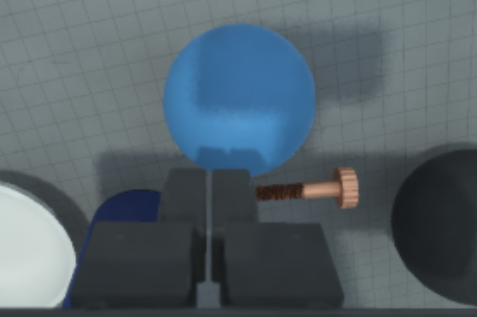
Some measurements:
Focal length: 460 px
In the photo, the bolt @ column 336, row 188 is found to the right of the gripper.
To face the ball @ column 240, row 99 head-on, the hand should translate 0.010 m right and 0.013 m up.
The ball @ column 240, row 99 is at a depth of 0.143 m.
